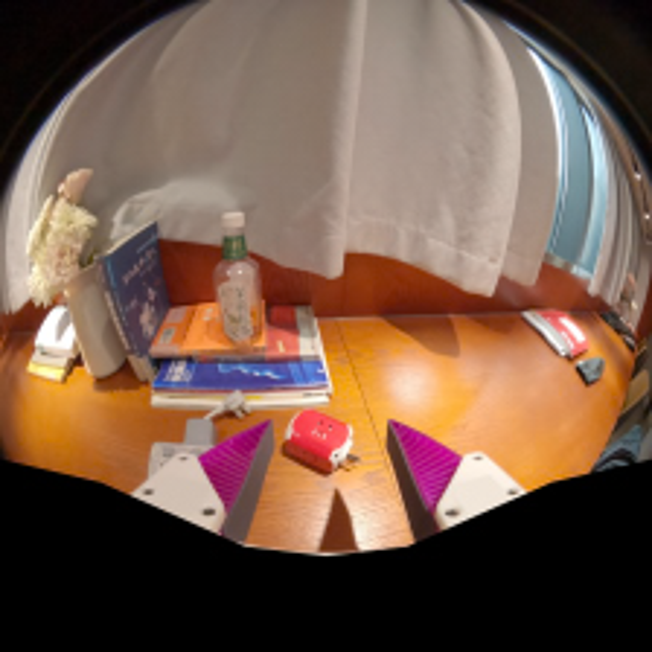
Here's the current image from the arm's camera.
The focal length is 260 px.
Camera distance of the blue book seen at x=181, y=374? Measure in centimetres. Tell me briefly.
It's 36.1 centimetres away.
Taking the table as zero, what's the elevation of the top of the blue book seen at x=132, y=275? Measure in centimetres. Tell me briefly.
It reaches 23.0 centimetres.
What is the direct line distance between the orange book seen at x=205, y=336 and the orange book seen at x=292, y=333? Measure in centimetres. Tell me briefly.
Best guess: 15.5 centimetres.
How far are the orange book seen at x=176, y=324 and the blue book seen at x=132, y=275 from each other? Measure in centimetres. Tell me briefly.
Roughly 14.4 centimetres.
